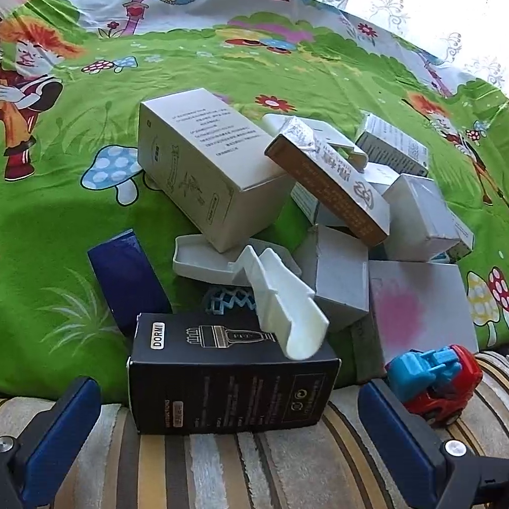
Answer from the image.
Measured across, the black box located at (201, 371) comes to 5 centimeters.
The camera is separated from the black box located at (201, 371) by 11 centimeters.
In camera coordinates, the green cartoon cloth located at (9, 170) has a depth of 19 centimeters.
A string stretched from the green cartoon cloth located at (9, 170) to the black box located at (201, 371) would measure 22 centimeters.
